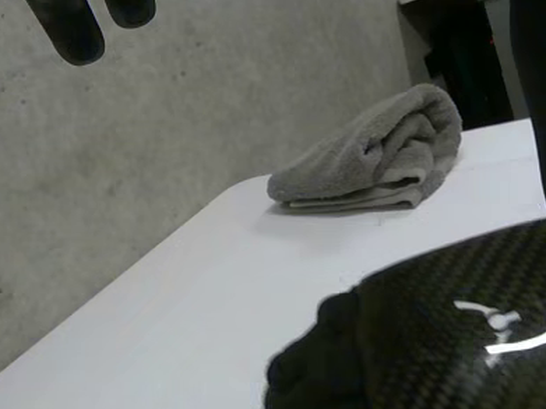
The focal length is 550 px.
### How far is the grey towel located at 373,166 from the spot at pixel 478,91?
I get 1411mm.

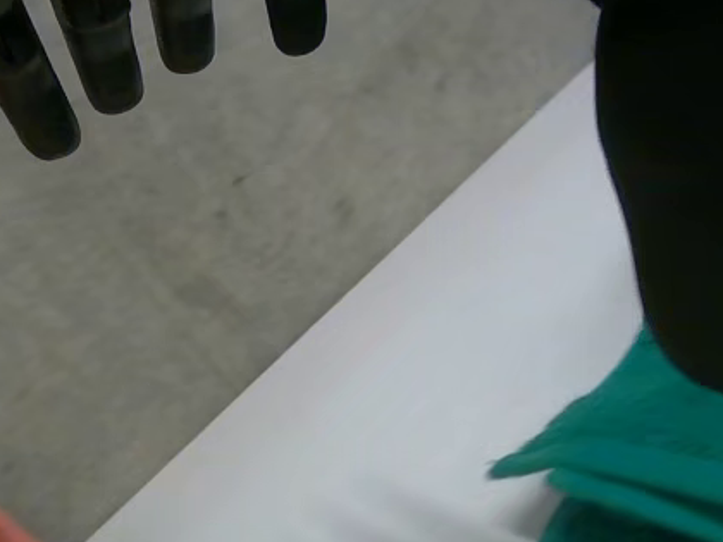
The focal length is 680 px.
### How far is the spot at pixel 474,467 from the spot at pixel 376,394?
I get 145mm.

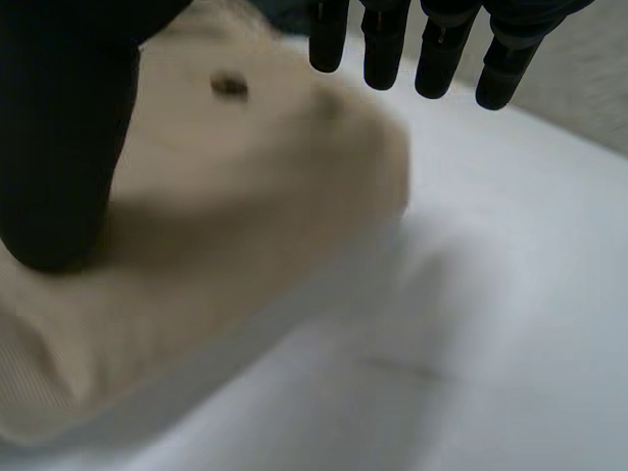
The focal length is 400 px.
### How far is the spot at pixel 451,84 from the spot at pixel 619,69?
I get 194mm.

